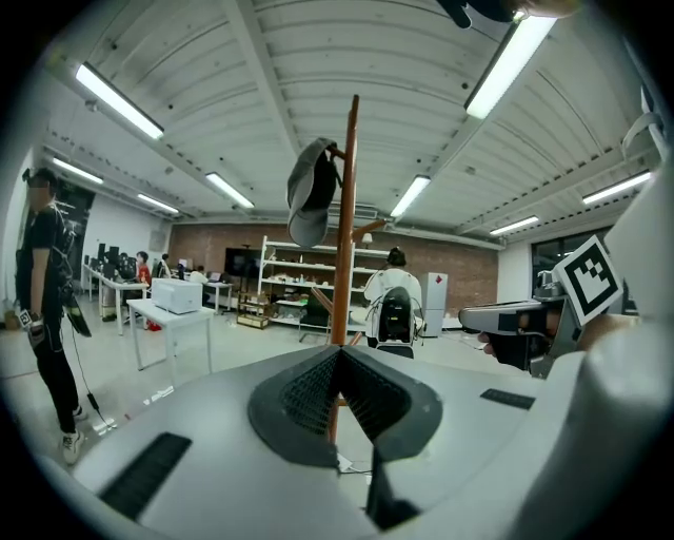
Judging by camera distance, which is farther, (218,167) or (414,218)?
(414,218)

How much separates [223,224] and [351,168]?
504.9 centimetres

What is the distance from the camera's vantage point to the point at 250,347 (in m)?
2.082

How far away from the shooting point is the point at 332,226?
4.074 metres

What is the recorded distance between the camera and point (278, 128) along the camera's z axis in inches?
50.29

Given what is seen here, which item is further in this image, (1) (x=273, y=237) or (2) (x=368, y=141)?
(1) (x=273, y=237)

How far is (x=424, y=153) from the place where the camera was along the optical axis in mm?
1619

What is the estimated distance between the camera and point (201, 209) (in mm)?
3745

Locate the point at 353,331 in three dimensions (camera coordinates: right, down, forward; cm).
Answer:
(31.4, 129.3, 315.7)

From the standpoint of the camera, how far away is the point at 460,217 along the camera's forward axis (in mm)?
3115

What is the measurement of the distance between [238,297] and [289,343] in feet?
6.292

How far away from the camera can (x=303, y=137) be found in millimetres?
1610

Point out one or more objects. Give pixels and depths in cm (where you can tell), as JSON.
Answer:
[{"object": "pole", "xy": [344, 264], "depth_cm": 32.1}, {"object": "cap", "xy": [310, 195]}]

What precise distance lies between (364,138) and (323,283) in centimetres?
258.5

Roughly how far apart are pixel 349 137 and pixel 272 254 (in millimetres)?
3670

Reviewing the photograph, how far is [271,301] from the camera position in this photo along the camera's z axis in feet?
10.573

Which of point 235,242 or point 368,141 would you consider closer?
point 368,141

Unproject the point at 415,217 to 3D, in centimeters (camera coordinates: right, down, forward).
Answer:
(191.6, -127.7, 362.3)
